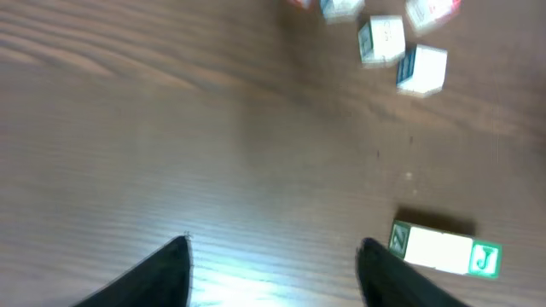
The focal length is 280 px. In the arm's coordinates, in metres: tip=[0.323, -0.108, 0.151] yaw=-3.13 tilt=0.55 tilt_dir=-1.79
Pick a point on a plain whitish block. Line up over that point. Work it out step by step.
Plain whitish block: at (423, 63)
Going straight down, the gripper lands at: (248, 205)
Error right in the image ≈ 0.146 m
Error up in the image ≈ 0.124 m
Image right, in the arm's axes = (cos(yaw), sin(yaw)) = (cos(-3.13), sin(-3.13)) = (-1.000, -0.012)
Image up, in the arm's axes = (-sin(yaw), cos(yaw)) = (0.012, -1.000)
Move = error right · image right + error up · image up = 0.146 · (-1.000, -0.012) + 0.124 · (0.012, -1.000) = (-0.145, -0.126) m
Target = tip + move = (0.323, -0.108) + (-0.145, -0.126) = (0.178, -0.234) m
Distance to move = √((-0.145)² + (-0.126)²) = 0.192 m
Lined up already (within 0.02 m)? 0.192 ≥ 0.02, so no
